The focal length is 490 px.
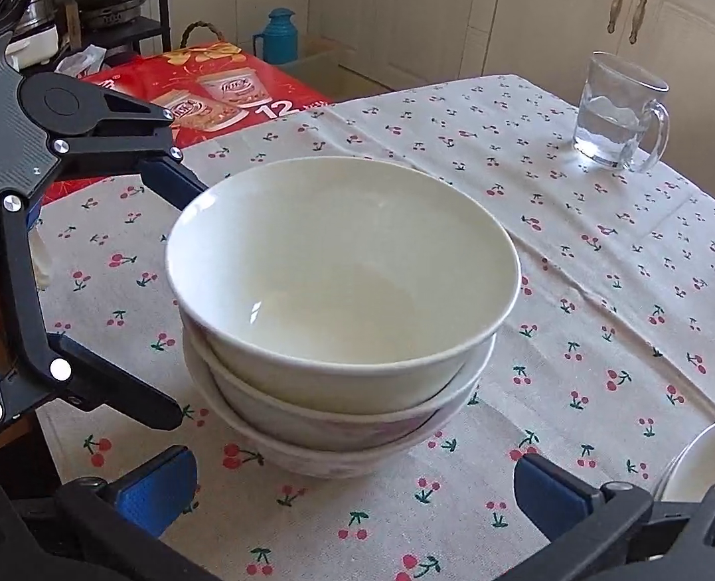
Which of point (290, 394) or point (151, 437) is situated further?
point (151, 437)

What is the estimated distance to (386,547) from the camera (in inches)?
6.77

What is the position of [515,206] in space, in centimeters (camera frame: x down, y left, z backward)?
(-6.3, -11.6, -35.0)

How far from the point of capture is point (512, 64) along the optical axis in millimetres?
1229

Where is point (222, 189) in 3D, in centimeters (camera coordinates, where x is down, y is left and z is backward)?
(-3.6, 4.8, -16.8)

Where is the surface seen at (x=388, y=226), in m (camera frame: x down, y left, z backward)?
(-0.024, -0.012, -0.184)

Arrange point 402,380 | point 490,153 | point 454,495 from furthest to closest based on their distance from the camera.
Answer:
point 490,153
point 454,495
point 402,380

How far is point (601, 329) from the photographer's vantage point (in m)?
0.269

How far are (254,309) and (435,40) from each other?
1483 millimetres

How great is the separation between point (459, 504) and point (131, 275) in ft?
0.702

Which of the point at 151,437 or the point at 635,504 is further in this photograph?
the point at 151,437

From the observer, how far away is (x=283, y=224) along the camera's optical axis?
18.4 centimetres

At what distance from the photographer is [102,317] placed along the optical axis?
0.791 feet

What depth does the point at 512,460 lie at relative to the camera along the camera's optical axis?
0.670 feet

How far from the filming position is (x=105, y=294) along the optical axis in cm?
25.3

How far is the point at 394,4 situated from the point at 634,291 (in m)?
1.492

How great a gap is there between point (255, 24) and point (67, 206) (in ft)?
5.424

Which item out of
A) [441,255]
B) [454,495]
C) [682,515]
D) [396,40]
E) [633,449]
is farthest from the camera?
[396,40]

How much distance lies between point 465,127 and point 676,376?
287mm

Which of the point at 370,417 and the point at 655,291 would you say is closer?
the point at 370,417

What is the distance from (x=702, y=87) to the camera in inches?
33.07

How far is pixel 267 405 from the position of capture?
13.5 centimetres
